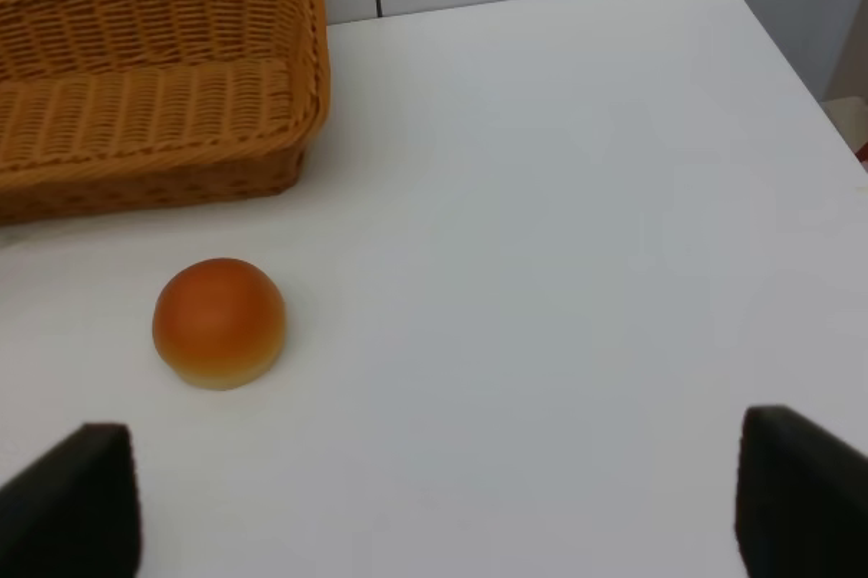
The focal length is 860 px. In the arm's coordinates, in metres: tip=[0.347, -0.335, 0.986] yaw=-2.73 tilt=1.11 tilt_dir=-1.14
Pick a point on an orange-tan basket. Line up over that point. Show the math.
Orange-tan basket: at (135, 168)
Where the gripper would land: below the picture
Gap right in the picture: about -0.162 m
Gap up in the picture: about 0.288 m
Picture right, in the arm's axes = (cos(yaw), sin(yaw)) = (cos(-2.73), sin(-2.73)) = (-0.916, -0.400)
Picture up, in the arm's axes = (-sin(yaw), cos(yaw)) = (0.400, -0.916)
Move = gap right * picture right + gap up * picture up = -0.162 * (-0.916, -0.400) + 0.288 * (0.400, -0.916) = (0.264, -0.199) m
Goal = tip + move = (0.347, -0.335) + (0.264, -0.199) = (0.611, -0.534) m
Distance to move = sqrt(0.264^2 + (-0.199)^2) = 0.331 m
Lined up before the move (within 0.02 m)? 0.331 >= 0.02, so no
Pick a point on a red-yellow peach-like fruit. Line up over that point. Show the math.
Red-yellow peach-like fruit: at (219, 322)
Where the gripper would land: below the picture
Gap right in the picture: about -0.106 m
Gap up in the picture: about 0.192 m
Picture right, in the arm's axes = (cos(yaw), sin(yaw)) = (cos(-2.73), sin(-2.73)) = (-0.916, -0.400)
Picture up, in the arm's axes = (-sin(yaw), cos(yaw)) = (0.400, -0.916)
Move = gap right * picture right + gap up * picture up = -0.106 * (-0.916, -0.400) + 0.192 * (0.400, -0.916) = (0.174, -0.133) m
Goal = tip + move = (0.347, -0.335) + (0.174, -0.133) = (0.521, -0.468) m
Distance to move = sqrt(0.174^2 + (-0.133)^2) = 0.219 m
Lined up before the move (within 0.02 m)? 0.219 >= 0.02, so no
